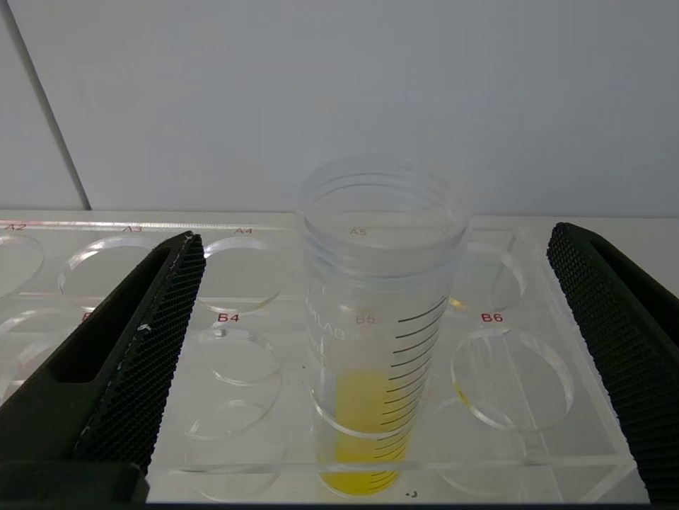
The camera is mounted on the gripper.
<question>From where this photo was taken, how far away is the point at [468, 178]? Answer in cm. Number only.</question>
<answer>26.5</answer>
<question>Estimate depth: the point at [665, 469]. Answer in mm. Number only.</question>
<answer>78</answer>
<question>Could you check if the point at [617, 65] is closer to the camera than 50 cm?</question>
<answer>Yep</answer>
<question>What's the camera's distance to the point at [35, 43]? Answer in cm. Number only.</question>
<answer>20.4</answer>
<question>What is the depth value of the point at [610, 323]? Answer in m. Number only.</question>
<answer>0.095</answer>
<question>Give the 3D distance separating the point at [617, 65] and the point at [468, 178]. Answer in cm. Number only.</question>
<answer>8.9</answer>
